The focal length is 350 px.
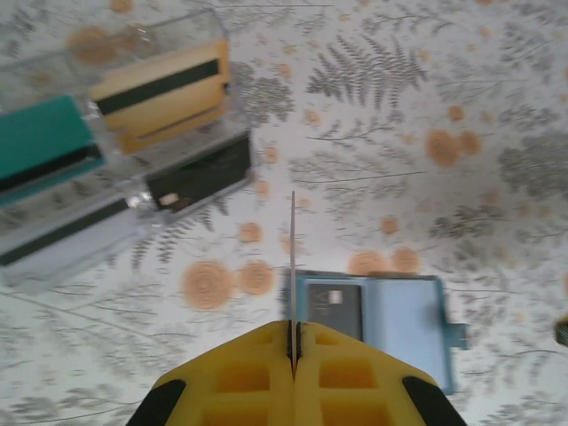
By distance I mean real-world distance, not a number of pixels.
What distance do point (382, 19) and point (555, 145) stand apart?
0.27 m

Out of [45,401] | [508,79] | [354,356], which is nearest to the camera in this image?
[354,356]

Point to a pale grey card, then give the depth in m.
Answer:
(62, 234), 0.228 m

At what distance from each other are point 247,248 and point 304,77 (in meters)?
0.19

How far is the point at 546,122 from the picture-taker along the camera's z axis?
44.4 centimetres

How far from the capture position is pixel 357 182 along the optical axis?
34.6cm

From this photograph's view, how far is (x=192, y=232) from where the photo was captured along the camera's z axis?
0.29m

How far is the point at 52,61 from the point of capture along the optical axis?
297 millimetres

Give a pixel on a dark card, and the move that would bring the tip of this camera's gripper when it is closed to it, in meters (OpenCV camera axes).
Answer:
[200,173], offset (-0.069, -0.065, 0.172)

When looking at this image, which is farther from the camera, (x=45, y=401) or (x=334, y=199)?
(x=334, y=199)

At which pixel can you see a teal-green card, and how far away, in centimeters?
[44, 146], 21.0 centimeters

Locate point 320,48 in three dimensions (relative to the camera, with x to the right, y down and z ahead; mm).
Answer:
(37, -181, 377)

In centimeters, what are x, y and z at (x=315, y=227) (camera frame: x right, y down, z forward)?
(2.6, 1.3, 32.1)

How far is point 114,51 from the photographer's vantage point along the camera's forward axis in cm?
31.4

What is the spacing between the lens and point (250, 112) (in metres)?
0.33

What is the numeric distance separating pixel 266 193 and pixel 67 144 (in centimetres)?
15.9

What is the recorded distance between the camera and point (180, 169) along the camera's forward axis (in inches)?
9.89

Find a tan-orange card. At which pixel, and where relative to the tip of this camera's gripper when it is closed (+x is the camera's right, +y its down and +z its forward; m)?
(165, 96), offset (-0.084, -0.114, 0.139)

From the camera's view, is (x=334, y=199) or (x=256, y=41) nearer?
(x=334, y=199)

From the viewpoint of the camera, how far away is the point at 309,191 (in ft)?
1.08

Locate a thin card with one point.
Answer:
[292,267]

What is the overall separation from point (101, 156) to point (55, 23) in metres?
0.17
